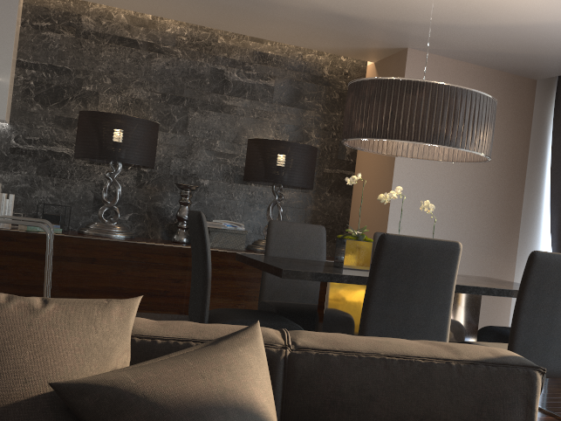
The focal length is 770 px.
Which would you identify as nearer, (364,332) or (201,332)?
(201,332)

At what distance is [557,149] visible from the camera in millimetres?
6745

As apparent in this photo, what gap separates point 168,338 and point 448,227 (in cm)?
484

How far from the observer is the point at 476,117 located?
147 inches

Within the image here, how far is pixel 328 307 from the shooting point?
152 inches

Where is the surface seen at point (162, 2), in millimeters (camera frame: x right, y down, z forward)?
(-862, -1568, 6115)

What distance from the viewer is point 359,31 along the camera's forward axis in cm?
602

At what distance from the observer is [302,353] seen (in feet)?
6.32

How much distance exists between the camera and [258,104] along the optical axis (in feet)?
22.9

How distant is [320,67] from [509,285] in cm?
365

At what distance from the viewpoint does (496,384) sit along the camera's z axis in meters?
1.94

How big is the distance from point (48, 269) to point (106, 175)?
6.18ft

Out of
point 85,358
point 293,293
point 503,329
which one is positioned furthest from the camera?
point 293,293

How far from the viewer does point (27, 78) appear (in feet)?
21.5

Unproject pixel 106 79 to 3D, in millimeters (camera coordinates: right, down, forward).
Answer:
(-1387, -1069, 6689)

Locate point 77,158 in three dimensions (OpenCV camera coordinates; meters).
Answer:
(-1.56, -0.40, 6.43)

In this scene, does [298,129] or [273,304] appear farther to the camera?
[298,129]

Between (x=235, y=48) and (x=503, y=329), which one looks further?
(x=235, y=48)

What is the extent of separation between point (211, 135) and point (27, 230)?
69.1 inches

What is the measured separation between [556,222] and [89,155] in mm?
3960

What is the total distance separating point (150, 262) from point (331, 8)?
233cm

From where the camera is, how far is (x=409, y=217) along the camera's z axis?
20.8 feet

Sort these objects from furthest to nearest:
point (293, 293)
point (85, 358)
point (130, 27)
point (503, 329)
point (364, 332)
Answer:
point (130, 27) > point (293, 293) > point (503, 329) > point (364, 332) > point (85, 358)
